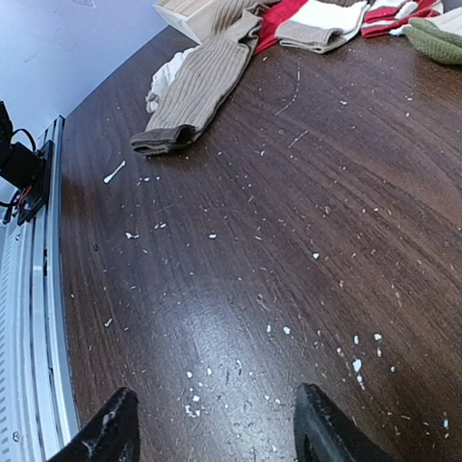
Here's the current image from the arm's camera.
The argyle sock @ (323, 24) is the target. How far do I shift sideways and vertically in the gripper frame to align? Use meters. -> It's 0.103 m right and 0.162 m up in the gripper's frame.
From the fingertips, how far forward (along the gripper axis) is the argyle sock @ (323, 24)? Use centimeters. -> About 24.4 cm.
